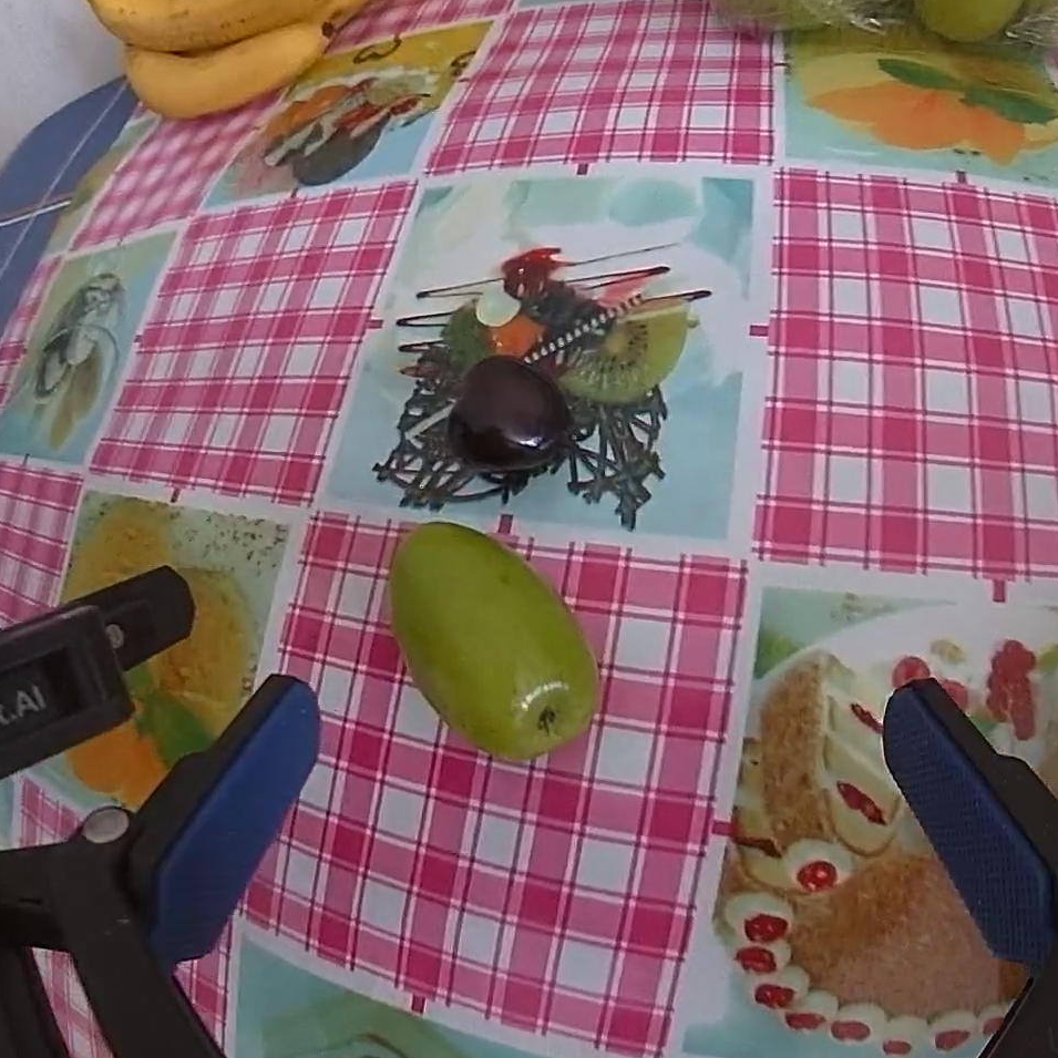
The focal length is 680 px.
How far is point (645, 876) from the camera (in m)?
0.134
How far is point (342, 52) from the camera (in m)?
0.291
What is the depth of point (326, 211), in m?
0.233
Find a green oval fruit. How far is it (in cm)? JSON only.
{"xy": [493, 648], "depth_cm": 12.9}
